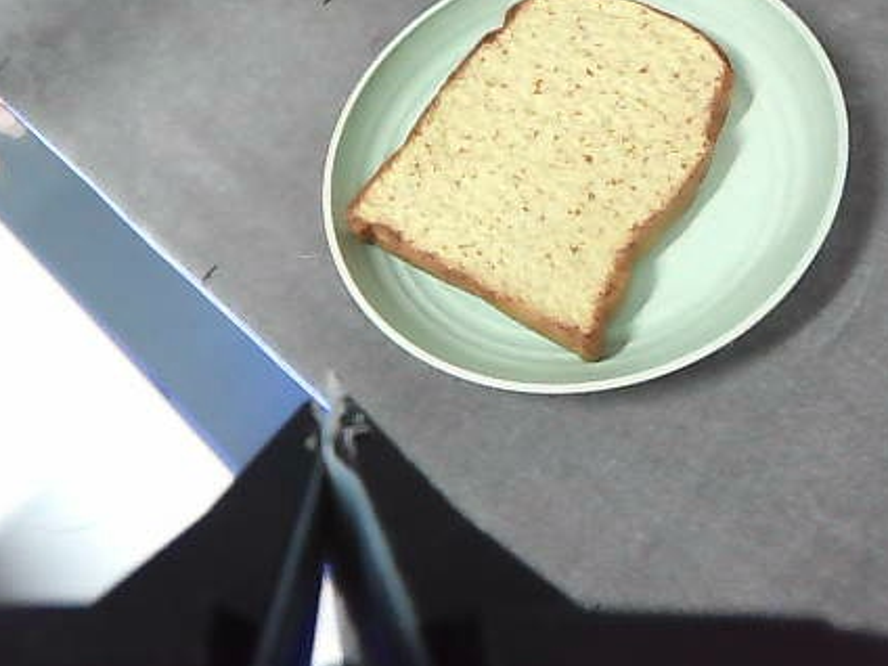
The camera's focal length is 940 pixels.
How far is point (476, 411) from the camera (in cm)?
36.2
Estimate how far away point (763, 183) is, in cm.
35.4
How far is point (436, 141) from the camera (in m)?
0.39
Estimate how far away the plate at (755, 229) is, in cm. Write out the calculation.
Real size ≈ 19.5 cm
Edges: (329, 244), (840, 98)
Size in the image = sqrt((840 - 329)^2 + (244 - 98)^2) = 531 px
Distance = focal length * real size / size in the image = 940 * 19.5 / 531 = 34.5 cm
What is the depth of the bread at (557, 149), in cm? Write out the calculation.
Real size ≈ 10.9 cm
Edges: (445, 85), (674, 216)
Size in the image = sqrt((674 - 445)^2 + (216 - 85)^2) = 264 px
Distance = focal length * real size / size in the image = 940 * 10.9 / 264 = 38.8 cm
